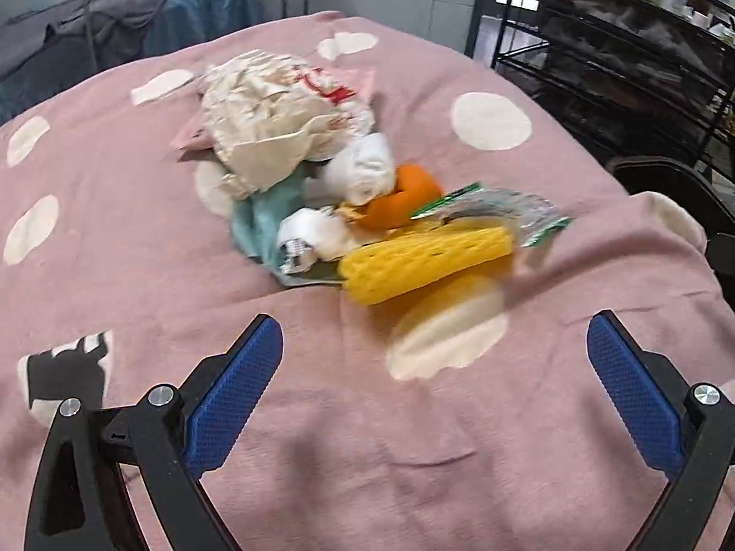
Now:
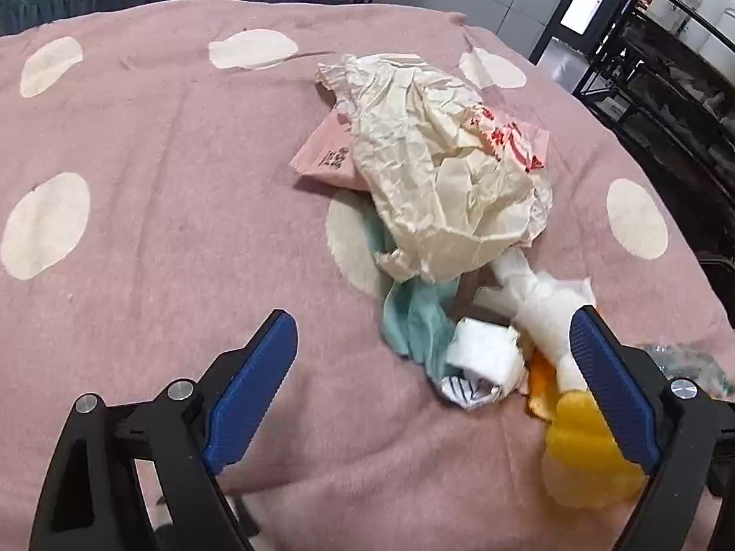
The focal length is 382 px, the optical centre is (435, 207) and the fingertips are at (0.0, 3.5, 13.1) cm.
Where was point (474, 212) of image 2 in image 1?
[273, 131]
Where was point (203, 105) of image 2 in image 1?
[125, 130]
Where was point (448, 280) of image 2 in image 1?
[269, 188]
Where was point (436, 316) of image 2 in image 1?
[270, 221]
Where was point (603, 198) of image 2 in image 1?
[447, 112]
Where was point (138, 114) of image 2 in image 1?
[85, 149]
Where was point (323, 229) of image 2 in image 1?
[193, 180]
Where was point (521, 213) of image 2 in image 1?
[313, 125]
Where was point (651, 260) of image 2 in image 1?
[503, 151]
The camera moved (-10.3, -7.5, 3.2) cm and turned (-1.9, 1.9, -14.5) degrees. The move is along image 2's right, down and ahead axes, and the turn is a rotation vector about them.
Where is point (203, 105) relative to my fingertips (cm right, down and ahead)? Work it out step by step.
In image 1: (125, 130)
Lens distortion: too large to triangulate
Estimated depth ≈ 19.5 cm
Right of the camera ≈ -14.1 cm
Down from the camera ≈ -6.3 cm
Offset = (right, down, depth) − fingertips = (-14.1, -6.3, 19.5) − (0.0, 3.5, 13.1) = (-14.1, -9.8, 6.4) cm
Between the fingers? no
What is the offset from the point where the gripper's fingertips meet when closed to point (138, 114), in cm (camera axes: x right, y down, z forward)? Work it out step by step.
In image 1: (85, 149)
Lens distortion: too large to triangulate
Estimated depth ≈ 17.7 cm
Right of the camera ≈ -18.3 cm
Down from the camera ≈ -5.8 cm
Offset = (right, down, depth) − fingertips = (-18.3, -5.8, 17.7) − (0.0, 3.5, 13.1) = (-18.3, -9.3, 4.6) cm
Between the fingers? no
